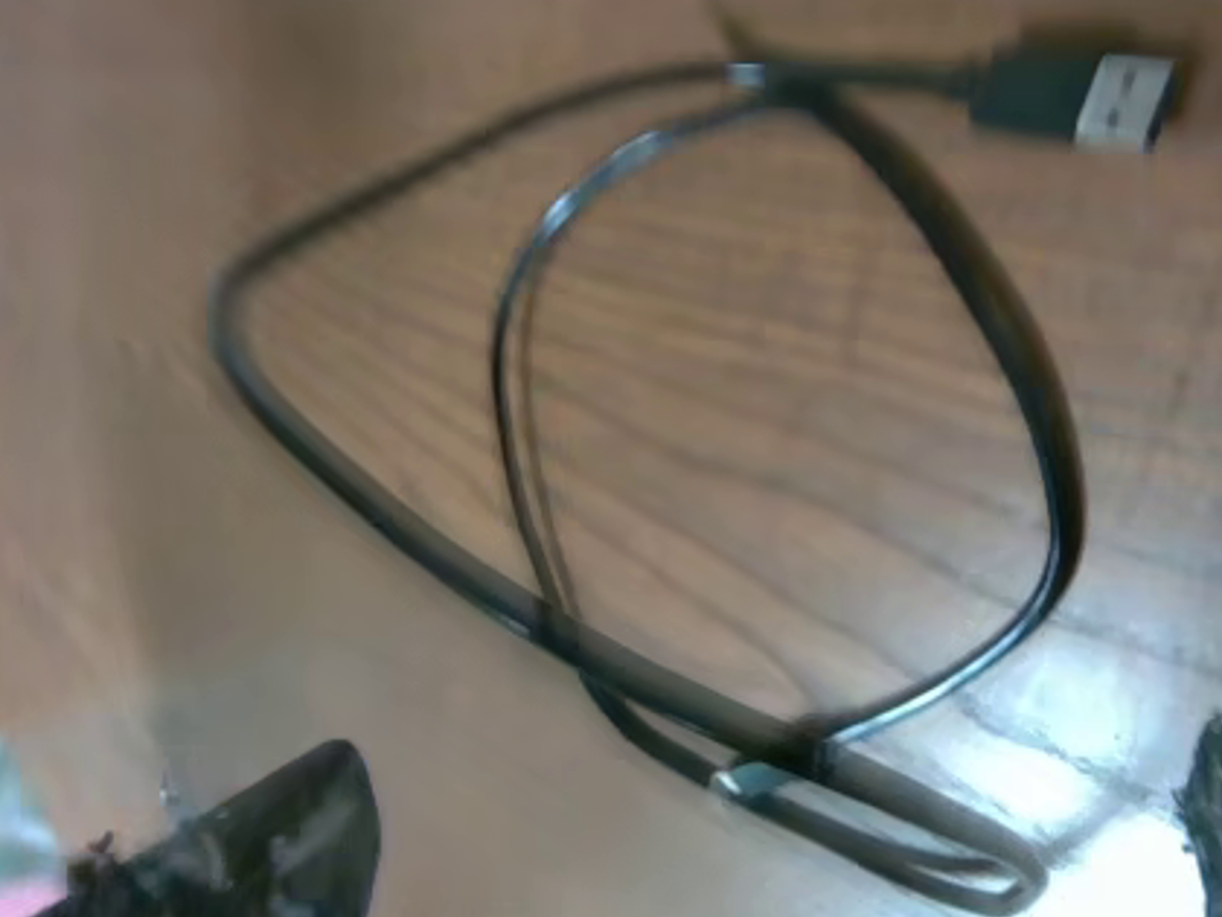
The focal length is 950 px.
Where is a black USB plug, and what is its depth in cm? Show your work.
Location: (1092, 100)
Edges: (974, 90), (1171, 107)
Apparent size = sqrt((1171 - 974)**2 + (107 - 90)**2) = 198 px
Real size ~ 3.6 cm
Depth = focal length * real size / apparent size = 950 * 3.6 / 198 = 17.3 cm
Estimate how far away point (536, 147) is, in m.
0.260
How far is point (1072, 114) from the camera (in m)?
0.163
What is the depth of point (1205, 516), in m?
0.156
